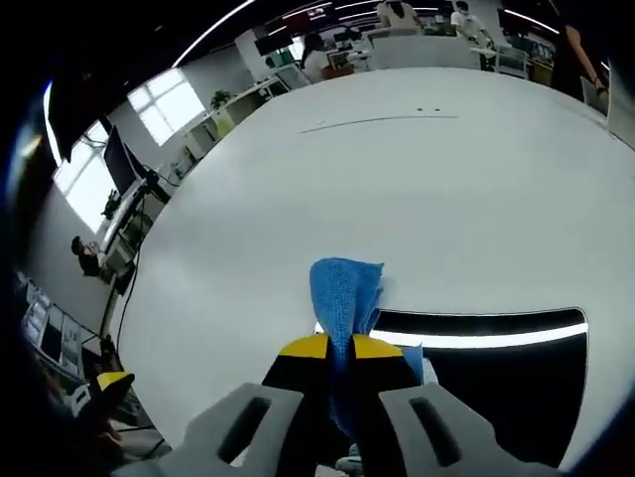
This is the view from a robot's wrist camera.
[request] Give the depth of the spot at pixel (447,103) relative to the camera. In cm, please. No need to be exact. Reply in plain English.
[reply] That's 32 centimeters.
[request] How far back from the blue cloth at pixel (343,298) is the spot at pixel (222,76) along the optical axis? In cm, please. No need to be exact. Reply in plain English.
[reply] I'd say 318 centimeters.
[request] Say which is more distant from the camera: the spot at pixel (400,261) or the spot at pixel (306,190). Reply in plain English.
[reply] It would be the spot at pixel (306,190).
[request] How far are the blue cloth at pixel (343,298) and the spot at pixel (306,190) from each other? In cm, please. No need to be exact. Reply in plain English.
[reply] Roughly 19 centimeters in a straight line.
